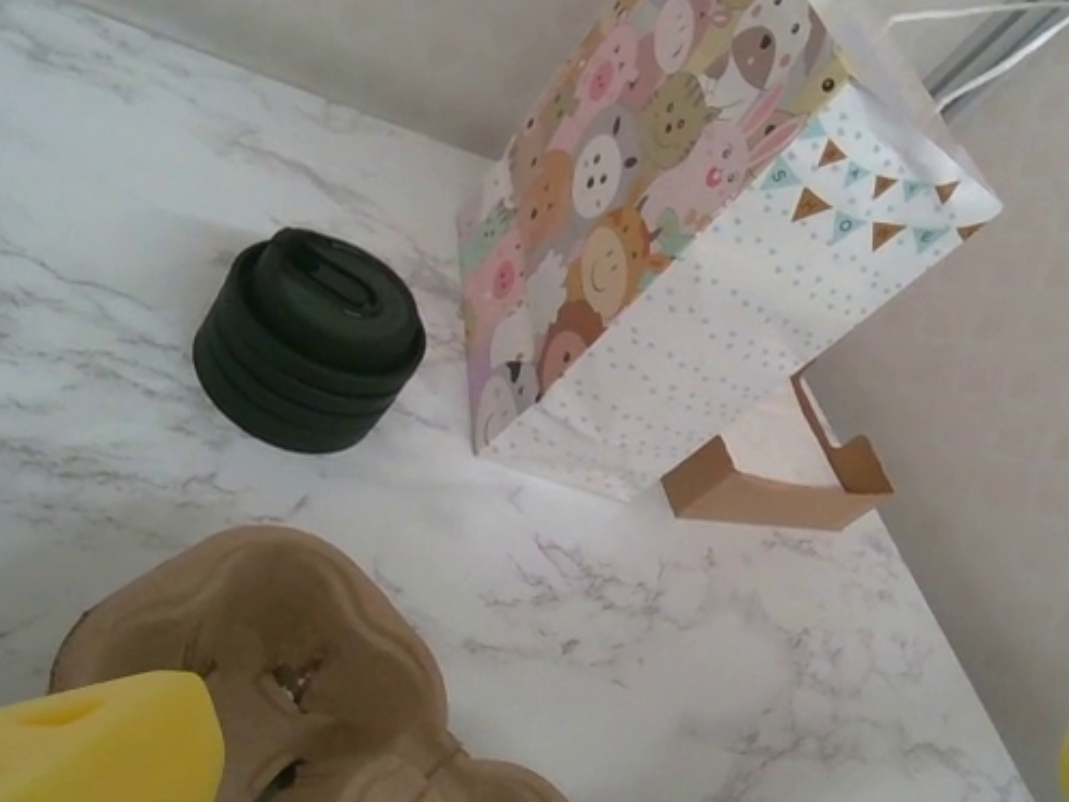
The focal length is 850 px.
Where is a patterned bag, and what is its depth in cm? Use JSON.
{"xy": [735, 174], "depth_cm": 35.2}
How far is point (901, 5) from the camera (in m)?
0.704
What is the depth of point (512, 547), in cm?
44.3
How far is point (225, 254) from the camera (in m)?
0.423
